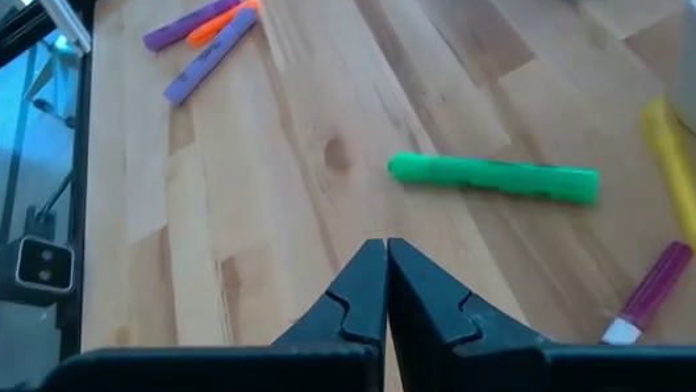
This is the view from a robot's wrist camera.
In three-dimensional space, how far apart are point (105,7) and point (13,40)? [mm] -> about 168 mm
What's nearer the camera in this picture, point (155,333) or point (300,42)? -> point (155,333)
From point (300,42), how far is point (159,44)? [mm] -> about 183 mm
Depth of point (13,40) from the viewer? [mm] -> about 614 mm
